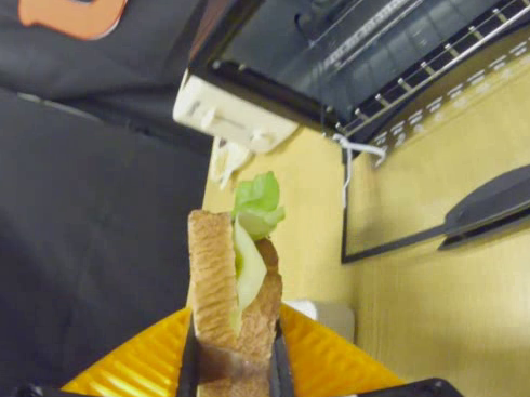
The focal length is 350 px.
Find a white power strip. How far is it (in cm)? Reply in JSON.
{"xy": [230, 114], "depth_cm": 39.8}
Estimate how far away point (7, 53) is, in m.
0.711
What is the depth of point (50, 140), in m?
0.829
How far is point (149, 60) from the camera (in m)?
0.708
